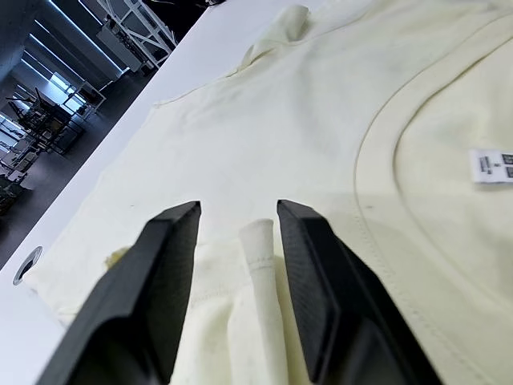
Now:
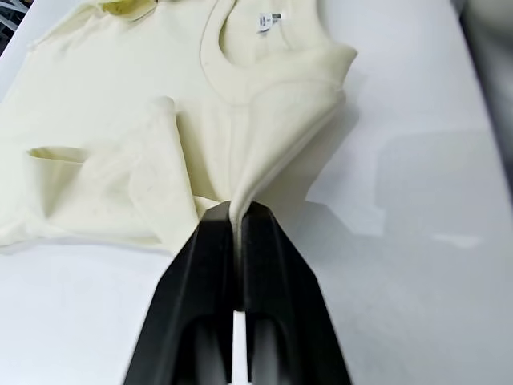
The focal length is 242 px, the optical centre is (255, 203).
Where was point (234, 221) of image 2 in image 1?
out of view
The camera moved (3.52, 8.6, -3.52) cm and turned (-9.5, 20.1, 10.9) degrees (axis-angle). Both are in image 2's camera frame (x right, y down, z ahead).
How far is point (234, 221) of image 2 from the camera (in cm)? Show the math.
Same point in image 1: out of view, so can't triangulate
Depth ≈ 7.6 cm
